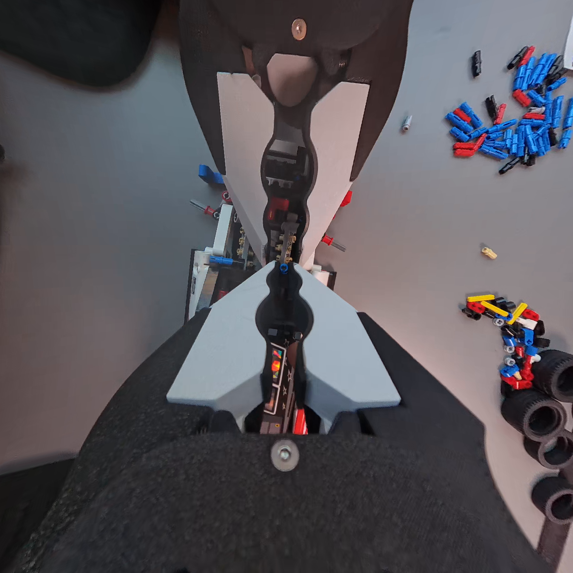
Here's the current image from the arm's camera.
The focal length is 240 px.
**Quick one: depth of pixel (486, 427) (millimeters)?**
245

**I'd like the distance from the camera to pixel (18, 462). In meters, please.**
0.235

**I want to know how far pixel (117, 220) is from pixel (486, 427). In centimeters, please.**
40.4

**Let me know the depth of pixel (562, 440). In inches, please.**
9.5

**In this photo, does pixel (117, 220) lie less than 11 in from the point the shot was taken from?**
yes

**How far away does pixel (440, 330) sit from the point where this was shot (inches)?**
9.0

